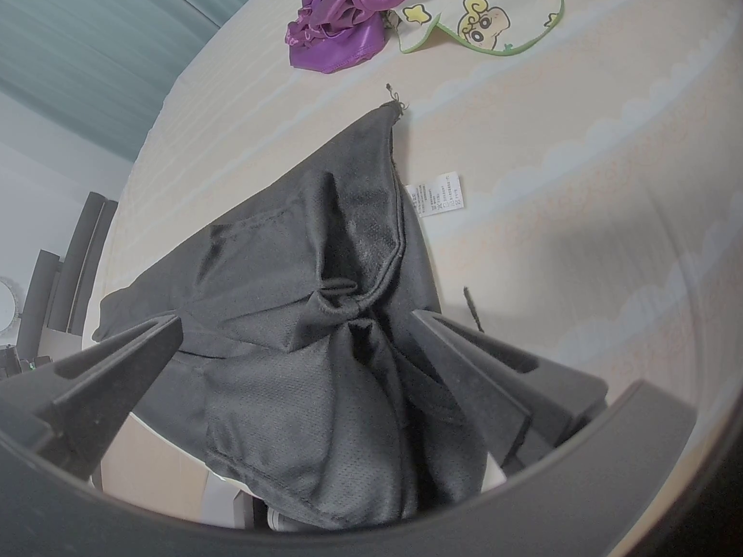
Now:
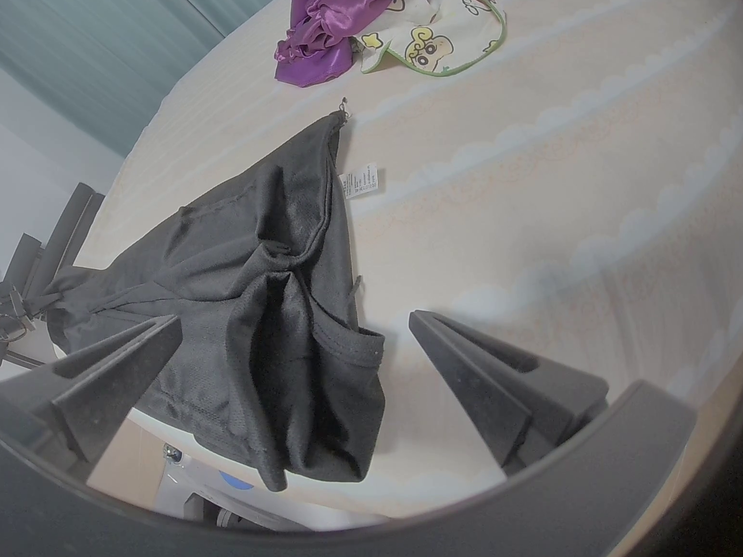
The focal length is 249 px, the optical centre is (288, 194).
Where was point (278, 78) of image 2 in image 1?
[294, 64]
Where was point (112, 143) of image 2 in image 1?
[120, 149]
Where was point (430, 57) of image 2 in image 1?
[486, 33]
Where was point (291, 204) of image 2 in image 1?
[349, 222]
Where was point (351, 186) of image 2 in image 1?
[424, 201]
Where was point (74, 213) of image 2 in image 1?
[89, 223]
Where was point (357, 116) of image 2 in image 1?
[411, 107]
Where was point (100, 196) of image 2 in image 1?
[113, 203]
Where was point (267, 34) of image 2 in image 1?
[271, 17]
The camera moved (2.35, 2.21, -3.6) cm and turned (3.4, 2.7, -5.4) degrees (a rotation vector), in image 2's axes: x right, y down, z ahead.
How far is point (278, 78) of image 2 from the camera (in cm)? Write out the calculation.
Match in image 1: (294, 64)
Lens distortion: too large to triangulate
Estimated depth ≈ 33.4 cm
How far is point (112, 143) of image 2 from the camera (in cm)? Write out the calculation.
Match in image 1: (120, 149)
Lens distortion: too large to triangulate
Estimated depth ≈ 205.8 cm
